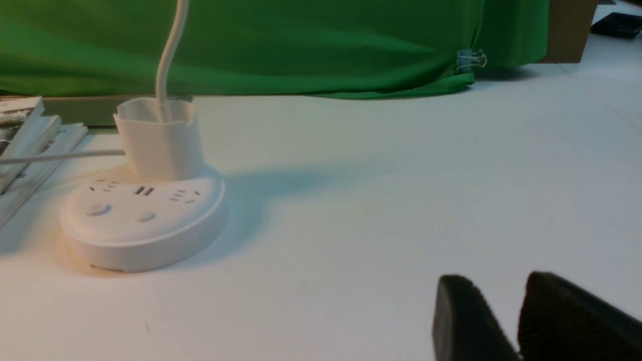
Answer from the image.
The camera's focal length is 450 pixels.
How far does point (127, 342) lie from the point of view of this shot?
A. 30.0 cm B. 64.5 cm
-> A.
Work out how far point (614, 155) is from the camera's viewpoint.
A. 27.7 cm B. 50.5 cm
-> B.
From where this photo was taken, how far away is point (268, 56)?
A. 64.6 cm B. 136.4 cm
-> A.
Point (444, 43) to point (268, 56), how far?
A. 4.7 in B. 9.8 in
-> B.
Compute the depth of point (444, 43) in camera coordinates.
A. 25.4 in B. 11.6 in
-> A.
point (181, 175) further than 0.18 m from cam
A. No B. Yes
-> B.
